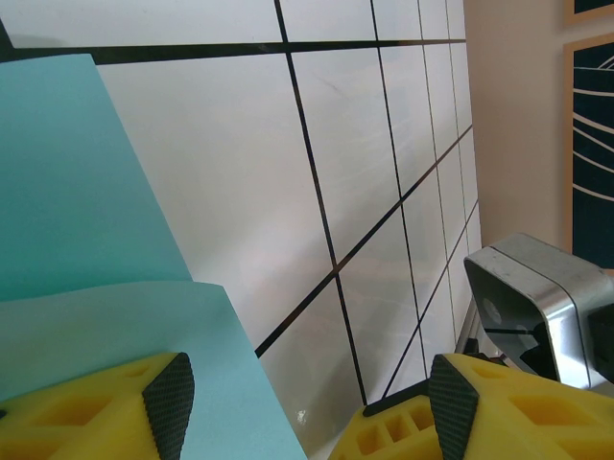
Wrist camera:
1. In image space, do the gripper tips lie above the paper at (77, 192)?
no
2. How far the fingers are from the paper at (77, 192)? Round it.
0.07 meters
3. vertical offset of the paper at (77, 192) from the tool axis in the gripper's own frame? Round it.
up: 0.04 meters
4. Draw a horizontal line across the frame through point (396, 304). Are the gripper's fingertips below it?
yes
